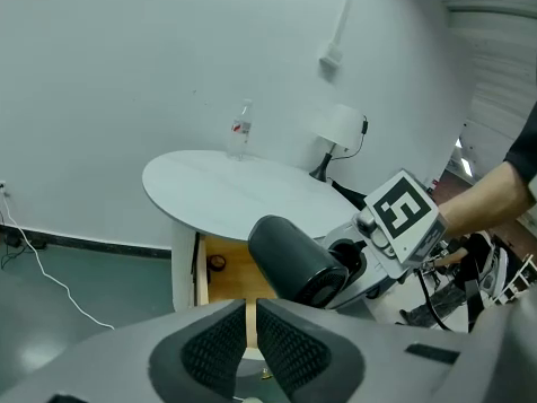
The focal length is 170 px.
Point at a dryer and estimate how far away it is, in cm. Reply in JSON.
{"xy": [293, 260], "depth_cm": 16.1}
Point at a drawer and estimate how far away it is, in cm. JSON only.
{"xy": [226, 274], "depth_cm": 49.4}
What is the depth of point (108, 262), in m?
0.887
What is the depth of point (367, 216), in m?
0.189
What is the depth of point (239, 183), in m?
0.481
